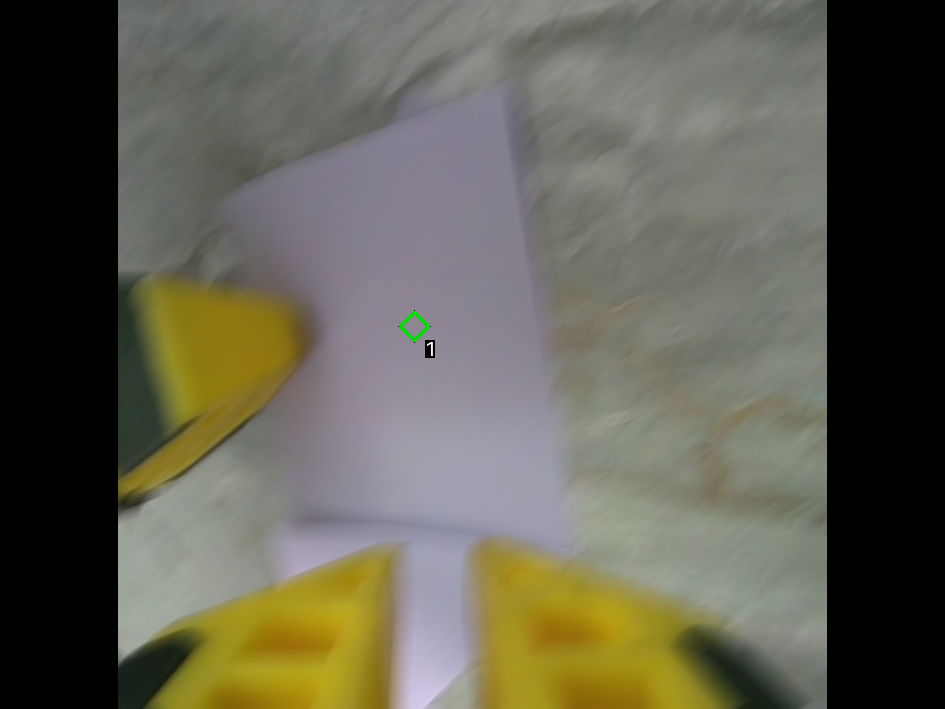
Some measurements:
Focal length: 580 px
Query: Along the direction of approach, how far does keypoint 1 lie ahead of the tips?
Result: 0.072 m
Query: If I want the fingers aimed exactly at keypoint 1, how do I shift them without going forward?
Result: 0.005 m to the left; 0.014 m up
